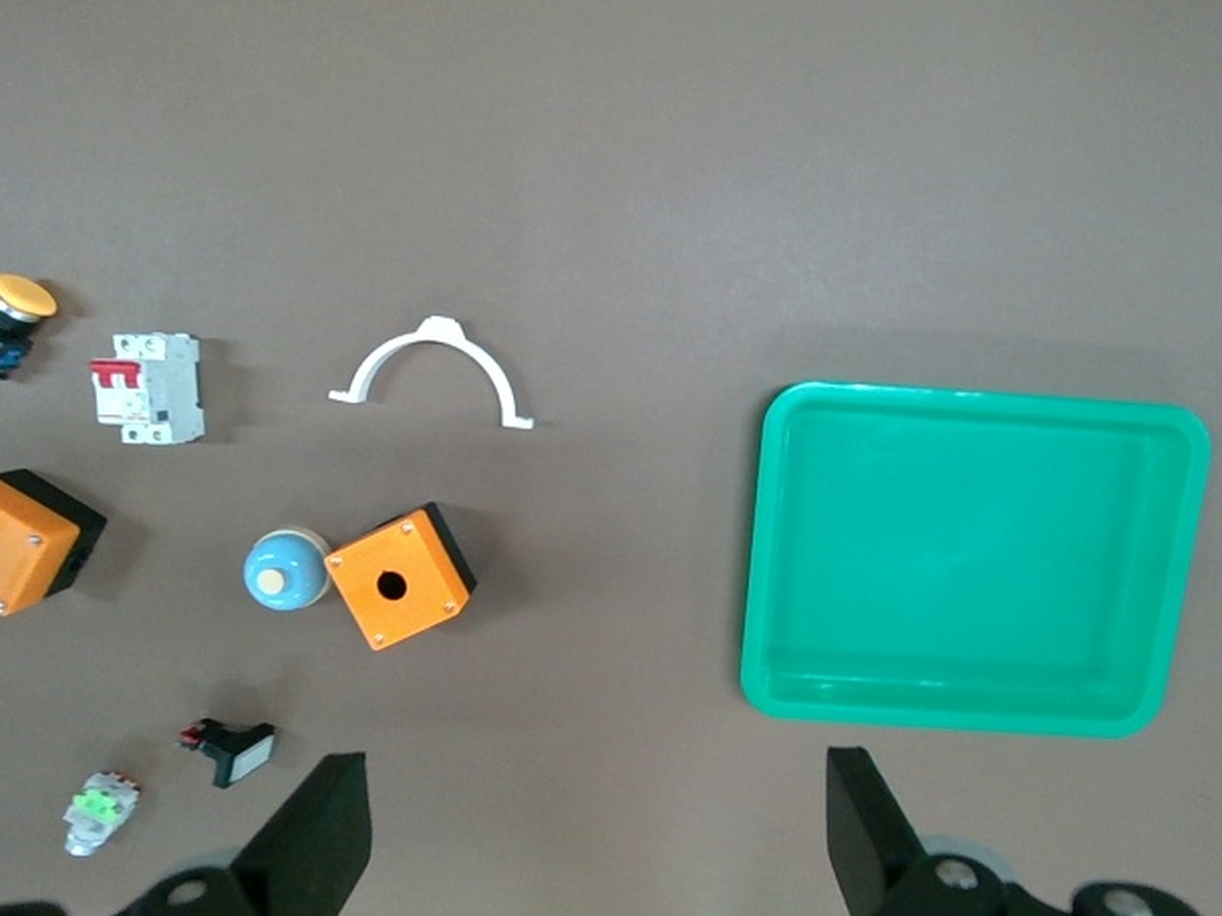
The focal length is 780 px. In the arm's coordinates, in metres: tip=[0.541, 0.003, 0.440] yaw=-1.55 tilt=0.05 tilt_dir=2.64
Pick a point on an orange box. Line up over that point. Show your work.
Orange box: at (405, 578)
Where the gripper would land: (644, 465)
Offset right in the image ≈ -0.169 m
Offset up in the image ≈ -0.072 m
Image right, in the arm's axes = (cos(yaw), sin(yaw)) = (cos(-1.55), sin(-1.55)) = (0.021, -1.000)
Image up, in the arm's axes = (-sin(yaw), cos(yaw)) = (1.000, 0.021)
Move = offset right * image right + offset up * image up = -0.169 * (0.021, -1.000) + (-0.072) * (1.000, 0.021) = (-0.076, 0.167) m
New position = tip + move = (0.541, 0.003) + (-0.076, 0.167) = (0.465, 0.170) m
Length of the move = sqrt((-0.076)^2 + 0.167^2) = 0.183 m
Already lined up (within 0.02 m)? 0.183 >= 0.02, so no
